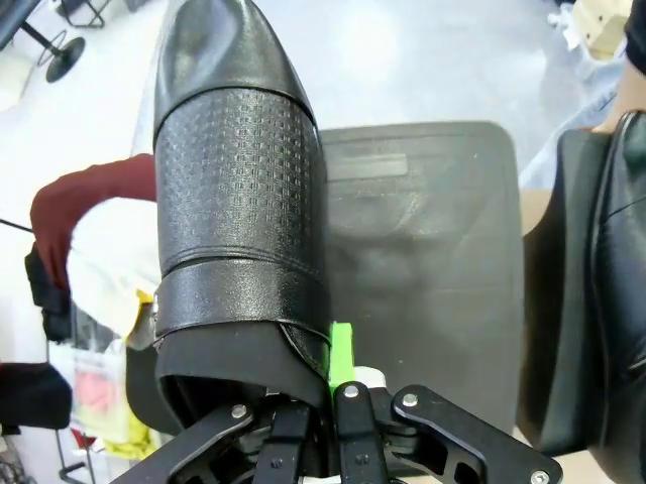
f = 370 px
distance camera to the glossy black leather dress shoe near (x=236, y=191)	11.1 centimeters
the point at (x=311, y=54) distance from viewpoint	141.7 centimeters
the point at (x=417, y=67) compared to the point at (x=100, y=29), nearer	the point at (x=417, y=67)
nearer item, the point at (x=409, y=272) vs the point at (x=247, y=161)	the point at (x=247, y=161)
